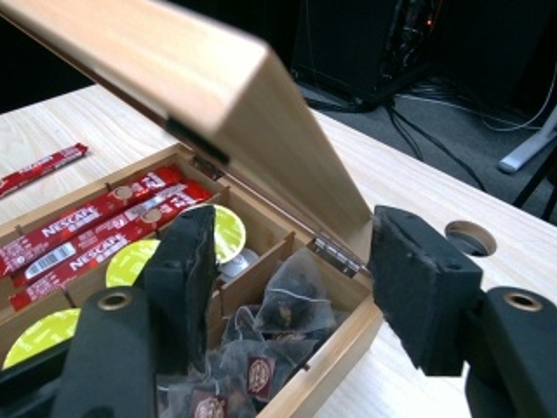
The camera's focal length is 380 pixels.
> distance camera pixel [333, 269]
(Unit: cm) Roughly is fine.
26 cm
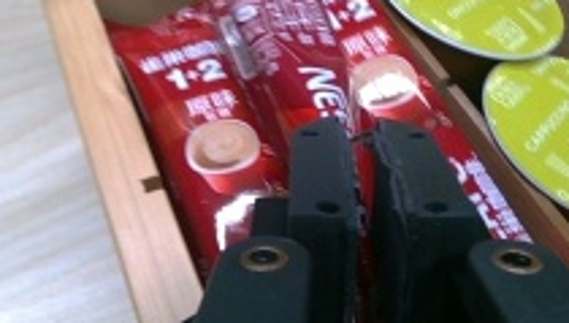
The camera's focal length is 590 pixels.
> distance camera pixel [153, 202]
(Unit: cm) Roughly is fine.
12 cm
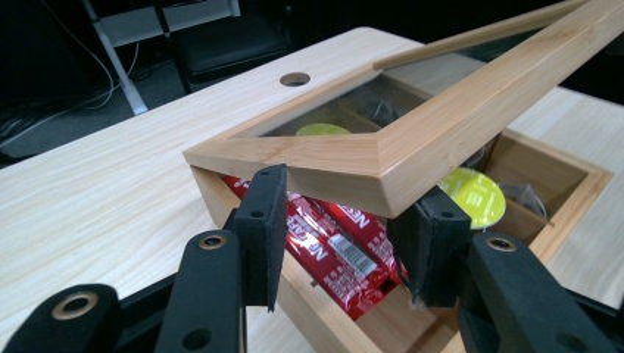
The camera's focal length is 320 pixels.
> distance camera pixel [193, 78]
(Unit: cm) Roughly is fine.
109 cm
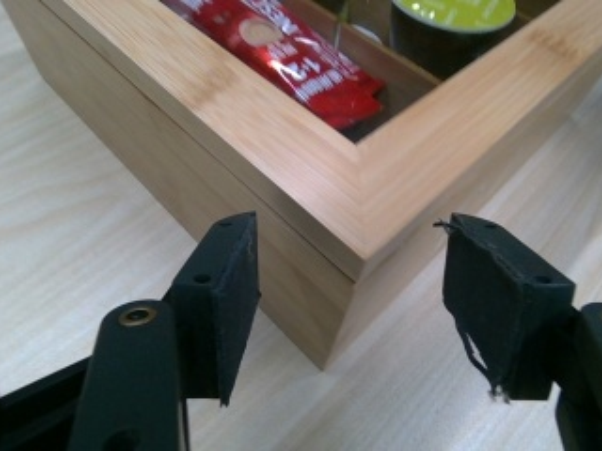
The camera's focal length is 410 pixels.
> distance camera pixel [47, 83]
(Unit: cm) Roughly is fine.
24 cm
